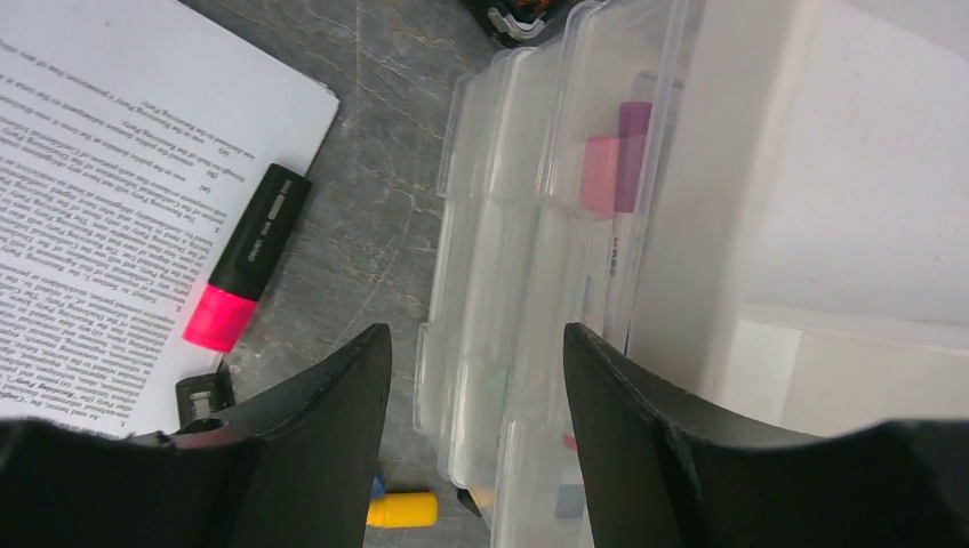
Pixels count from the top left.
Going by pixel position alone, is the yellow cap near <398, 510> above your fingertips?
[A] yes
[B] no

B

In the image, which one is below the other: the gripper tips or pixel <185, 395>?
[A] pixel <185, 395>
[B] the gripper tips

A

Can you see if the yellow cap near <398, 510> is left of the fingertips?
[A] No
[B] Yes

B

